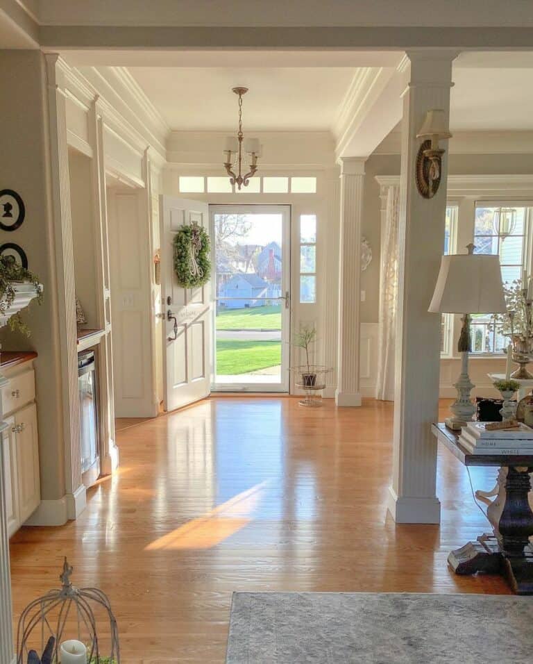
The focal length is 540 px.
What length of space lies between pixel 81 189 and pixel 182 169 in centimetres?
261

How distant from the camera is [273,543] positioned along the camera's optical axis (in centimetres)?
288

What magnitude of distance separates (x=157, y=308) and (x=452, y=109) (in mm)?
3419

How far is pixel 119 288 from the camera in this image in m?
5.20

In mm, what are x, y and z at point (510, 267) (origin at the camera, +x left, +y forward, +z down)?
(-2789, 6176, -734)

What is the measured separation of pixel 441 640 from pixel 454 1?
3027mm

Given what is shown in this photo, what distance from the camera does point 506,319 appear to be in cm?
575

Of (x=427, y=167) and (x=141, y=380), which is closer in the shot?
(x=427, y=167)

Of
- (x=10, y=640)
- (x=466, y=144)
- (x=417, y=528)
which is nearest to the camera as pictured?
(x=10, y=640)

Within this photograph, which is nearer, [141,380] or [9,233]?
[9,233]

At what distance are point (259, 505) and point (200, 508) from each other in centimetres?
36

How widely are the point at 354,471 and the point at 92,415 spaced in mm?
1896

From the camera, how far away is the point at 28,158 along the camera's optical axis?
291cm

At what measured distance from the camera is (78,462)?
327 centimetres

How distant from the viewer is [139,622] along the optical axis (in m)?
2.23

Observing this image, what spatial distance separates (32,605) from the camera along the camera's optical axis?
4.06 feet

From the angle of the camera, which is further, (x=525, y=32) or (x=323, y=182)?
(x=323, y=182)

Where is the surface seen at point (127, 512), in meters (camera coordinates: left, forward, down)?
(0.84, 3.25, 1.09)

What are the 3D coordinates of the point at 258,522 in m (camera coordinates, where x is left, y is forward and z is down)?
(0.05, 3.12, 1.10)

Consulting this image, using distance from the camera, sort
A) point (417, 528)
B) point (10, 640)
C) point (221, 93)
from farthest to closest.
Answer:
point (221, 93) > point (417, 528) > point (10, 640)

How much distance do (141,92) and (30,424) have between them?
113 inches

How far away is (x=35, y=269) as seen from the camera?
2.96 m

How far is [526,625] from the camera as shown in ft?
7.25
